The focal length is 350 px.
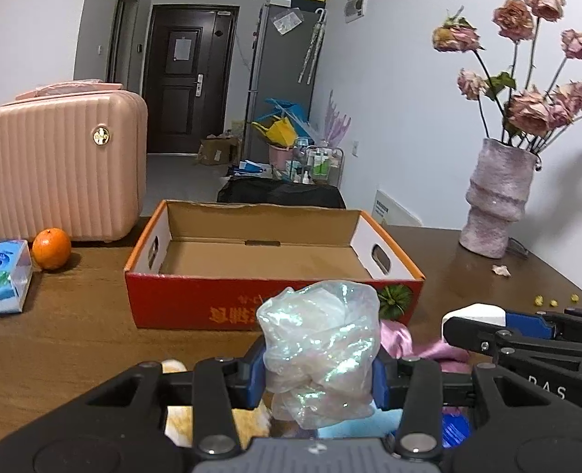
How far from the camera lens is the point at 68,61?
198.0cm

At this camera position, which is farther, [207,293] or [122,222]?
[122,222]

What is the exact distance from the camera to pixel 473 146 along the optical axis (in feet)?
3.286

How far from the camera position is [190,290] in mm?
332

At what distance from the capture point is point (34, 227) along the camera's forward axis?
1.483 feet

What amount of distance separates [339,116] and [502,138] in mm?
1809

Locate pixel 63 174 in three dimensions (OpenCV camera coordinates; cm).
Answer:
(-34.5, -9.8, 43.4)

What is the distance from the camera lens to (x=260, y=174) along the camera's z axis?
292.8 centimetres

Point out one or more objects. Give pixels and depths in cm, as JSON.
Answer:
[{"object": "crumpled iridescent plastic bag", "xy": [321, 347], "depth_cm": 12.0}, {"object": "white block", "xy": [478, 313], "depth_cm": 19.3}, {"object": "pink ribbed case", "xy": [63, 167], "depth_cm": 43.0}, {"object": "red cardboard box", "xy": [183, 301], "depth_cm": 33.7}]

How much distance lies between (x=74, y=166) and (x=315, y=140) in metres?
2.043

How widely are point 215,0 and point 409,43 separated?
366.9cm

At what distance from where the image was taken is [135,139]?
475mm

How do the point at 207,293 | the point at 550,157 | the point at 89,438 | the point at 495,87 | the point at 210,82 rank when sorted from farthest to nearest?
the point at 210,82
the point at 550,157
the point at 495,87
the point at 207,293
the point at 89,438

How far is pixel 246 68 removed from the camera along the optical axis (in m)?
4.340

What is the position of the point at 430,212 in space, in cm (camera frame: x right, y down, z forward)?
(53.2, -9.9, 124.9)

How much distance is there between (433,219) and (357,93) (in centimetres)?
110.2

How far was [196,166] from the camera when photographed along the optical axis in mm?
4091

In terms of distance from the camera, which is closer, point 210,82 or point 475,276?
point 475,276
